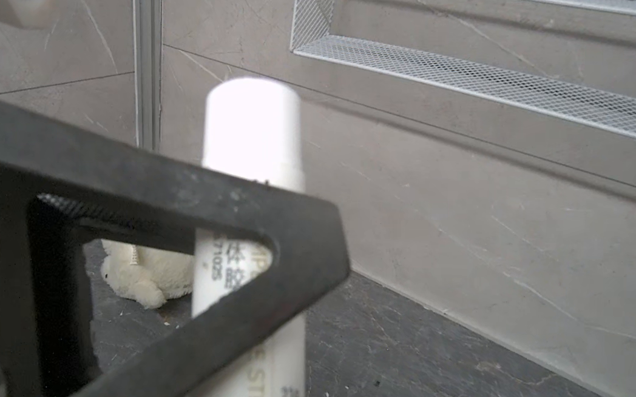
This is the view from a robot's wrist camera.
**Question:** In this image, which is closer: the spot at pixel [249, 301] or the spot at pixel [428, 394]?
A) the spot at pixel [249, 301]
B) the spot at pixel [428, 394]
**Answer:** A

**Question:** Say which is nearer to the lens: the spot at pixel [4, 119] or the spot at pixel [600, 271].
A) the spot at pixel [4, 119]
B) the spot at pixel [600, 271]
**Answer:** A

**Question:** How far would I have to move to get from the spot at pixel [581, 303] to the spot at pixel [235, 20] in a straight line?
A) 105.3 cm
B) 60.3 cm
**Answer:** B

